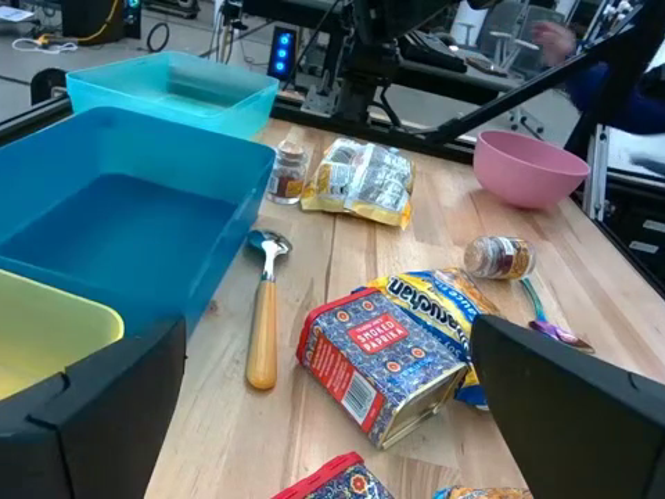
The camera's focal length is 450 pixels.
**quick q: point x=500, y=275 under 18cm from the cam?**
Nope

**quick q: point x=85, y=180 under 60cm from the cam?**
Yep

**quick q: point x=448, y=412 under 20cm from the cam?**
Nope

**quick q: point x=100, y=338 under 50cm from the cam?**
Yep

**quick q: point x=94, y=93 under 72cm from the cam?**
Yep

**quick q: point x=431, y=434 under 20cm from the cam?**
Nope

